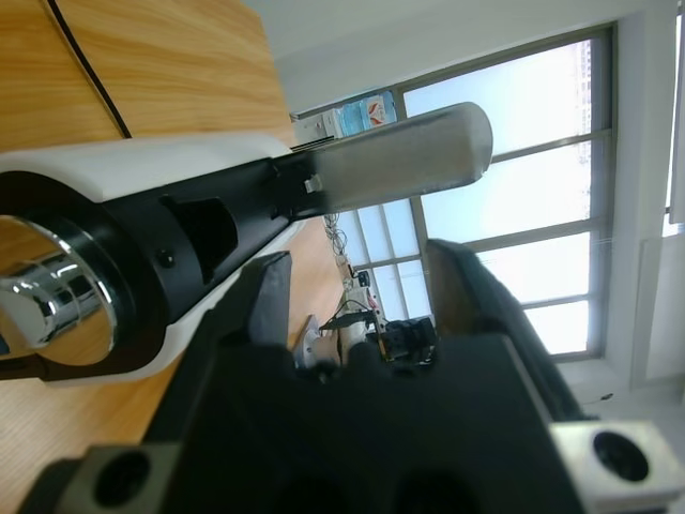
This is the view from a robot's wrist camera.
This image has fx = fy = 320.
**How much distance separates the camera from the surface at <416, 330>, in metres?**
It's 0.443 m away.

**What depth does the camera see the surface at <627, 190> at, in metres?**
I'd estimate 2.187 m.

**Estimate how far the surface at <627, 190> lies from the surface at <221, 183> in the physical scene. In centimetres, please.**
It comes to 290.2 cm.

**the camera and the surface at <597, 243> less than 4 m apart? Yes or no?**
Yes

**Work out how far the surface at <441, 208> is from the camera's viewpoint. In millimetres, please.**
That's 2645 mm.

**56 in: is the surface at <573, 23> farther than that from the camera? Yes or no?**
Yes

